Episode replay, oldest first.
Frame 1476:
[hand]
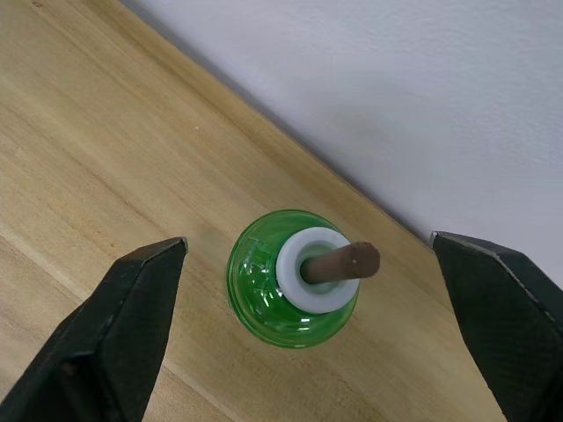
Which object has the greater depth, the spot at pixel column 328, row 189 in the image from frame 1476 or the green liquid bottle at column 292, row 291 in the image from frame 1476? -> That would be the spot at pixel column 328, row 189 in the image from frame 1476.
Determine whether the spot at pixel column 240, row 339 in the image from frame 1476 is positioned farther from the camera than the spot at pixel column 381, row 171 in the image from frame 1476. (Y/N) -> N
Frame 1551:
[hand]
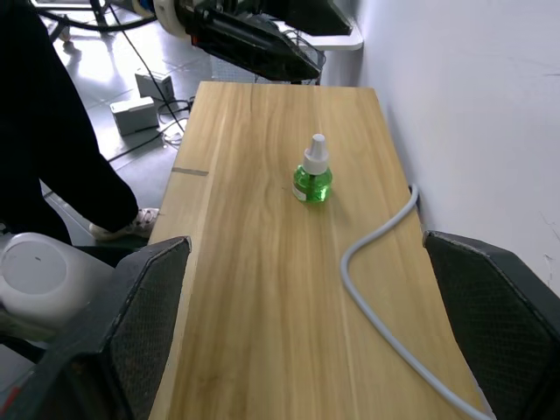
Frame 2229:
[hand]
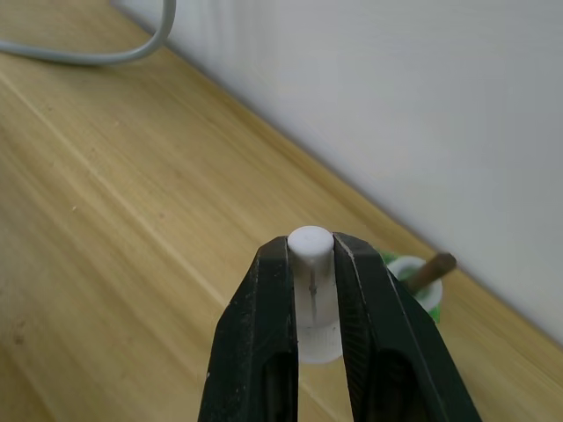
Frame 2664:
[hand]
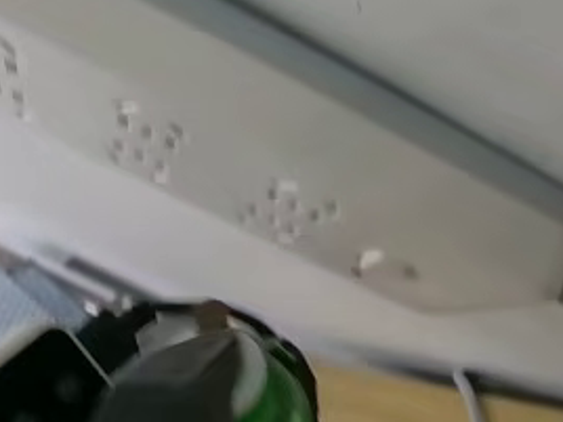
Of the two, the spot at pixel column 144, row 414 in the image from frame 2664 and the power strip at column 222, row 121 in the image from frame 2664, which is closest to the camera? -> Pretty sure it's the spot at pixel column 144, row 414 in the image from frame 2664.
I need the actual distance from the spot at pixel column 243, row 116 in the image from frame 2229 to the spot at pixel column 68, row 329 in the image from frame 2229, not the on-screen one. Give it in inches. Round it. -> It's about 8 inches.
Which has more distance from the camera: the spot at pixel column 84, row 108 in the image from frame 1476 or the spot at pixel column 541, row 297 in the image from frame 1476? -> The spot at pixel column 84, row 108 in the image from frame 1476 is further away.
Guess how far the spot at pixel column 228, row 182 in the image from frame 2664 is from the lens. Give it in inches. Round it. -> Roughly 9 inches.
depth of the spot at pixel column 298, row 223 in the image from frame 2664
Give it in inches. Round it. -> Close to 9 inches.
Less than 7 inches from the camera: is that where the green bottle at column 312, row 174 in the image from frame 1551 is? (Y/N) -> N
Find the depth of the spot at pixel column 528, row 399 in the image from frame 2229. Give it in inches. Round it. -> It's roughly 9 inches from the lens.
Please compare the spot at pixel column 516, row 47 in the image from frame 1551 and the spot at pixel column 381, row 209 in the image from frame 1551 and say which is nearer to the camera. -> the spot at pixel column 516, row 47 in the image from frame 1551
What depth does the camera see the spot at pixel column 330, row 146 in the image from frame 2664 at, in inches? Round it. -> It's roughly 7 inches from the lens.
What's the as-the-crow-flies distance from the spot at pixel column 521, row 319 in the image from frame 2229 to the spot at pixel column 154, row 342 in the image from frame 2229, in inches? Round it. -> Roughly 10 inches.
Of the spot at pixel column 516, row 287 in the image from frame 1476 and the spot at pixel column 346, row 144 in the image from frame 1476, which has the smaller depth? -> Looks like the spot at pixel column 516, row 287 in the image from frame 1476.
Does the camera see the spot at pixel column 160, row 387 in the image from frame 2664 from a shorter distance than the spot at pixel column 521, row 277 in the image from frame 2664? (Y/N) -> Y
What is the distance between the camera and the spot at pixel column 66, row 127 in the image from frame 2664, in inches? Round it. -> Somewhere near 9 inches.
